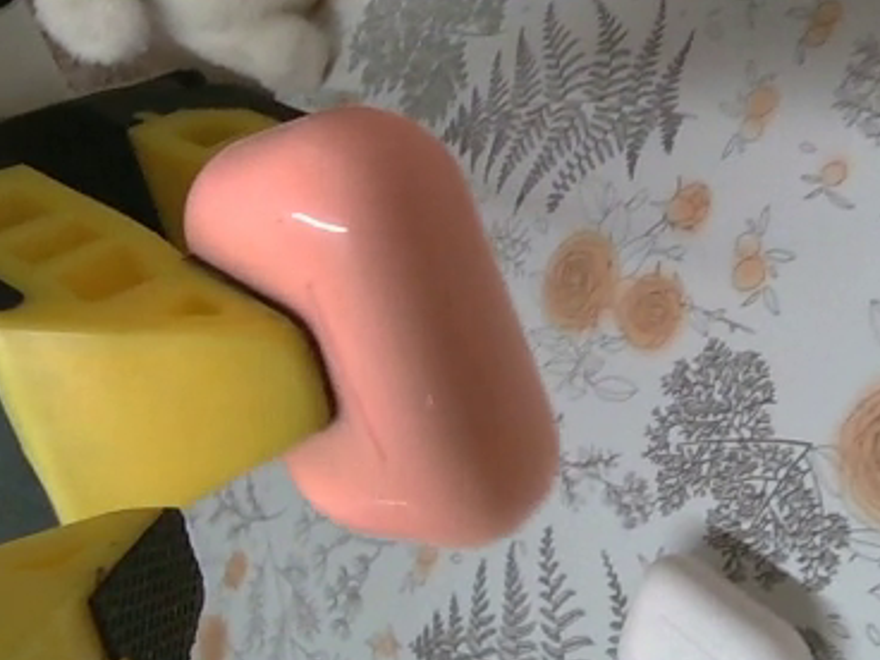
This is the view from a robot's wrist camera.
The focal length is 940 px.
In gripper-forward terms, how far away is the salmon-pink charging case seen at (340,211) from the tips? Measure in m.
0.024 meters
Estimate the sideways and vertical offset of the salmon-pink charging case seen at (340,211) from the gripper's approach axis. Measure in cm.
Left by 2.4 centimeters; up by 2.6 centimeters
